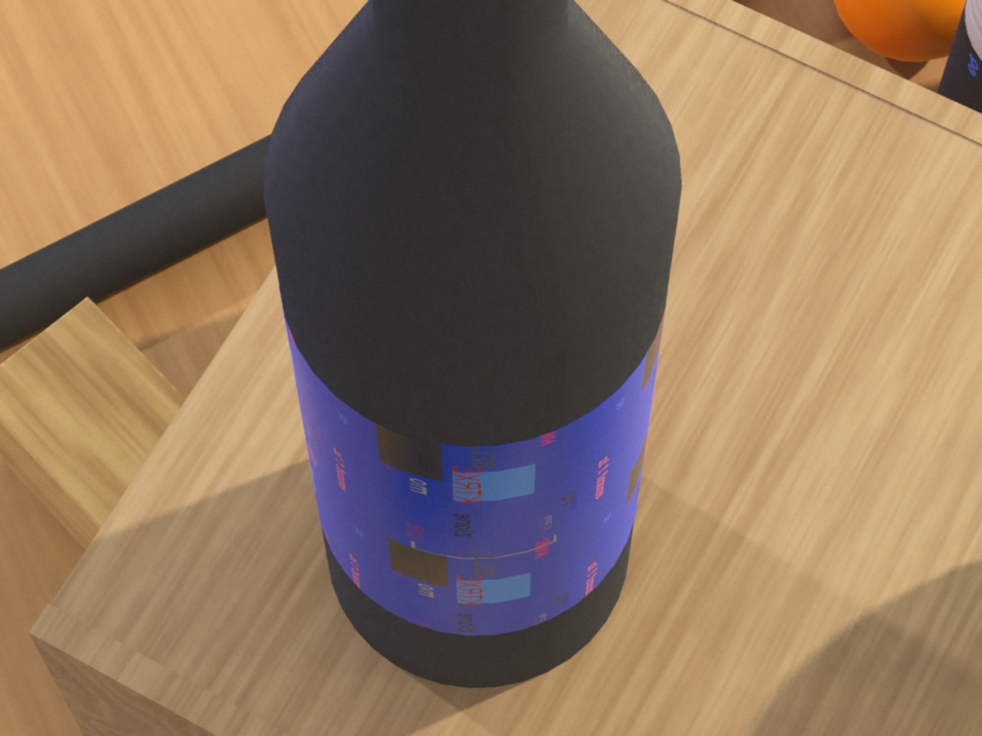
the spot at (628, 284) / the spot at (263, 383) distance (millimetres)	218
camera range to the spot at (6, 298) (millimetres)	835
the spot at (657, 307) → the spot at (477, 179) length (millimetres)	68
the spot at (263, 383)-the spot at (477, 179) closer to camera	spot at (477, 179)
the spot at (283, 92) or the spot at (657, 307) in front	spot at (657, 307)
